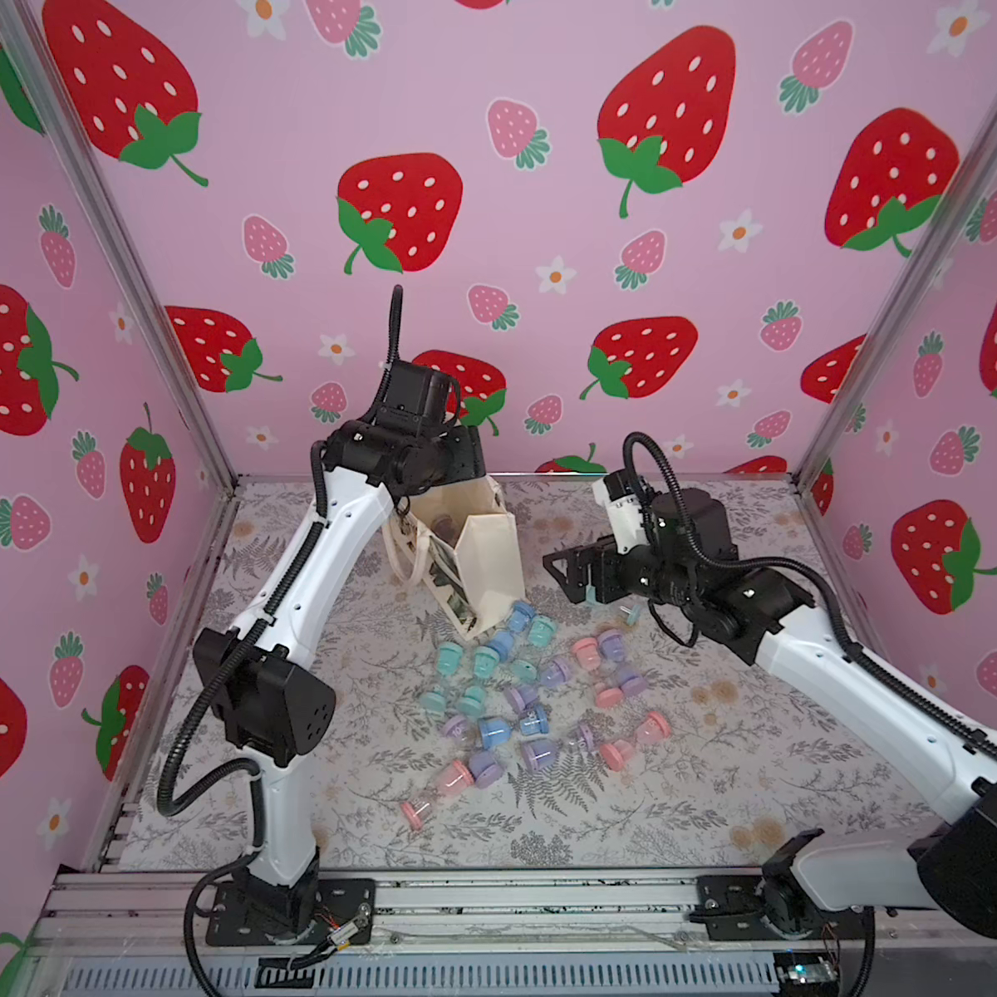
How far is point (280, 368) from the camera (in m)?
1.082
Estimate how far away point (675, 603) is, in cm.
63.7
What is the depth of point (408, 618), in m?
1.031
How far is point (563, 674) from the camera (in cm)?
92.7
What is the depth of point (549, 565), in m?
0.748
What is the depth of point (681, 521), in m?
0.583
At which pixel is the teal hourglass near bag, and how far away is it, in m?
(483, 665), 0.938 m
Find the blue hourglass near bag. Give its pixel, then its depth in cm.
(523, 613), 101.0 cm
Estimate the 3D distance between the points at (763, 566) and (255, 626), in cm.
46.6
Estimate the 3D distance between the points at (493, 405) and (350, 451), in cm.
61.0
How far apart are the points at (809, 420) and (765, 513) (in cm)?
19.5
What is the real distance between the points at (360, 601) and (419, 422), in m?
0.516
